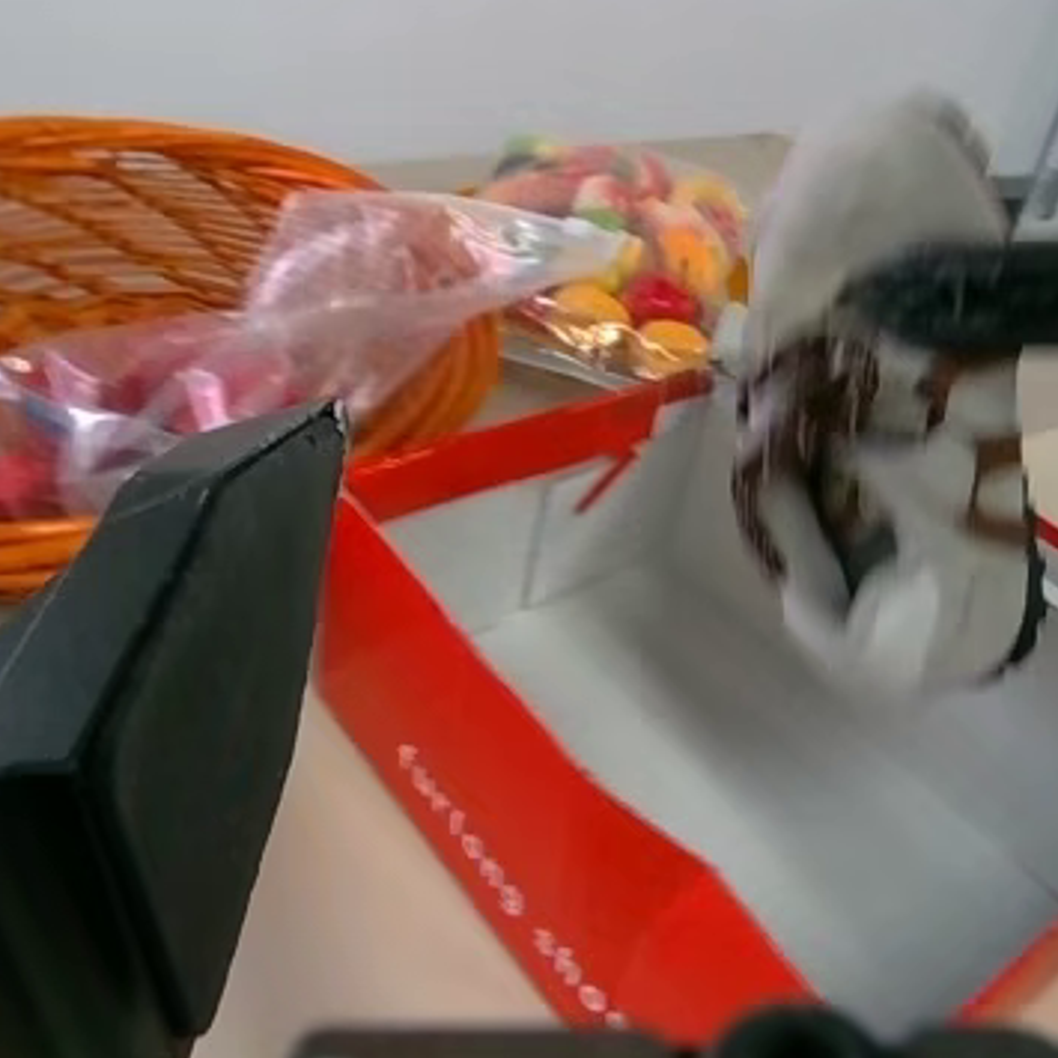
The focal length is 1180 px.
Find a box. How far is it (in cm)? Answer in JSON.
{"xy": [531, 546], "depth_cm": 36.7}
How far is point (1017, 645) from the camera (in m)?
0.273
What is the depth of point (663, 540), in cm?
40.9
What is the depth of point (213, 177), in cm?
47.0
